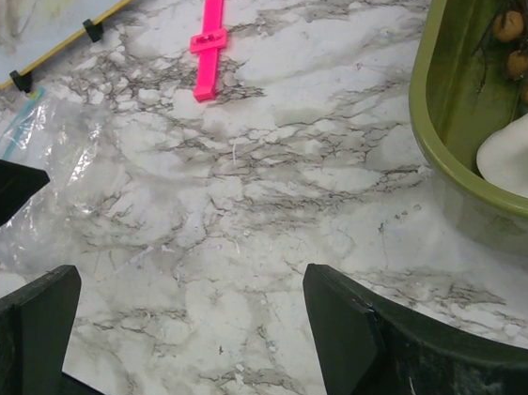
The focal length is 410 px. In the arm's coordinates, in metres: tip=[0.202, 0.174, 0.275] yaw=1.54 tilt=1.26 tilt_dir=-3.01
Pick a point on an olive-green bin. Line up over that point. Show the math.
Olive-green bin: at (460, 114)
Spot straight below the gripper: (327, 328)
Error right in the image: about 0.137 m
Error up in the image: about 0.171 m
Image right, in the arm's axes = (cos(yaw), sin(yaw)) = (cos(1.54), sin(1.54)) = (0.031, 1.000)
Image up, in the arm's axes = (-sin(yaw), cos(yaw)) = (-1.000, 0.031)
Move = error right * image right + error up * image up = 0.137 * (0.031, 1.000) + 0.171 * (-1.000, 0.031) = (-0.167, 0.142) m
Target = tip + move = (0.202, 0.174) + (-0.167, 0.142) = (0.035, 0.316) m
Distance to move = sqrt((-0.167)^2 + 0.142^2) = 0.219 m
Already lined up (within 0.02 m)? 0.219 >= 0.02, so no
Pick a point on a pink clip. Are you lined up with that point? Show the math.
Pink clip: at (209, 41)
Spot straight below the gripper: (327, 328)
Error right in the image: about -0.105 m
Error up in the image: about 0.351 m
Image right, in the arm's axes = (cos(yaw), sin(yaw)) = (cos(1.54), sin(1.54)) = (0.031, 1.000)
Image up, in the arm's axes = (-sin(yaw), cos(yaw)) = (-1.000, 0.031)
Move = error right * image right + error up * image up = -0.105 * (0.031, 1.000) + 0.351 * (-1.000, 0.031) = (-0.354, -0.094) m
Target = tip + move = (0.202, 0.174) + (-0.354, -0.094) = (-0.152, 0.080) m
Distance to move = sqrt((-0.354)^2 + (-0.094)^2) = 0.366 m
Lined up (within 0.02 m)? 0.366 >= 0.02, so no
